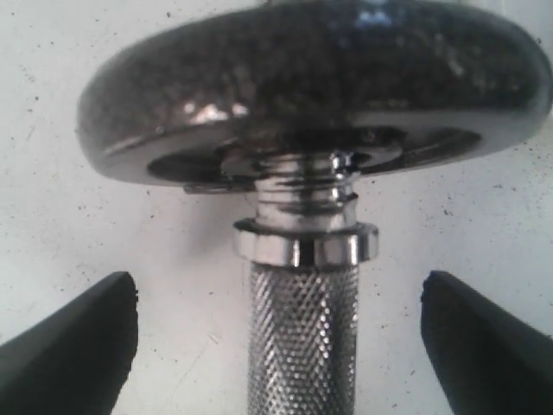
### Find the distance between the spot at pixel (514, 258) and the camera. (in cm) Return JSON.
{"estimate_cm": 16.2}

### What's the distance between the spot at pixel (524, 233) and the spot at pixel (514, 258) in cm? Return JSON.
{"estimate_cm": 1.0}

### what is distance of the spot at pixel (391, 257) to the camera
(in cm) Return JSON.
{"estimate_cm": 15.6}

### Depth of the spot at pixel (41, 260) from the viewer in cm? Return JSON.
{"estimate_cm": 14.1}

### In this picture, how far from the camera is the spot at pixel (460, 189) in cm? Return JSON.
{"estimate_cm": 15.8}

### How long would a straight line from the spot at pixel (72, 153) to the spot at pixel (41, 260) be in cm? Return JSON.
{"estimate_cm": 3.6}

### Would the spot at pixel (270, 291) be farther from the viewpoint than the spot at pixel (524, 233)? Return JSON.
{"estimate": false}

